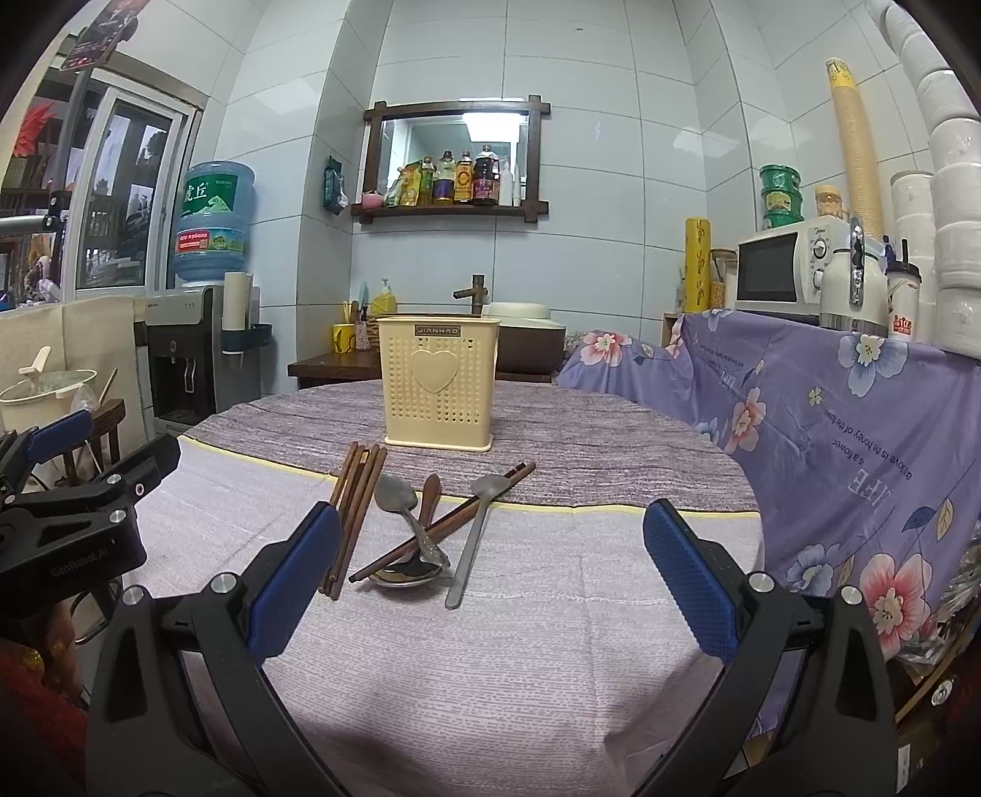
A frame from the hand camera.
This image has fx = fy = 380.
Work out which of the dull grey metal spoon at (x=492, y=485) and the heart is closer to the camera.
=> the dull grey metal spoon
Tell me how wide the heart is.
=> Looks like 54 millimeters.
